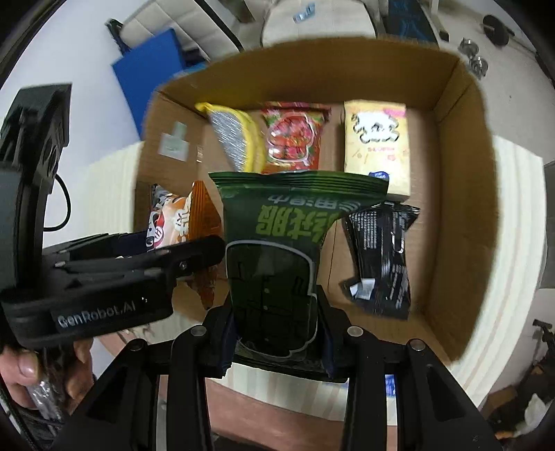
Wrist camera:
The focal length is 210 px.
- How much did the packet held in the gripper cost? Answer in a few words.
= Can't tell from the photo
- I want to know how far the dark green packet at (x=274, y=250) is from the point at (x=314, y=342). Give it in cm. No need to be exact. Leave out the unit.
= 5
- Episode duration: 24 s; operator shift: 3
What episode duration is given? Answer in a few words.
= 24 s
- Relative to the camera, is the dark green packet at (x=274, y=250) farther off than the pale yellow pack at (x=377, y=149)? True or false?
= false
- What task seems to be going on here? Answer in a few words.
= Moving snack packets at a box
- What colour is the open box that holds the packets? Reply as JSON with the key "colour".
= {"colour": "brown"}
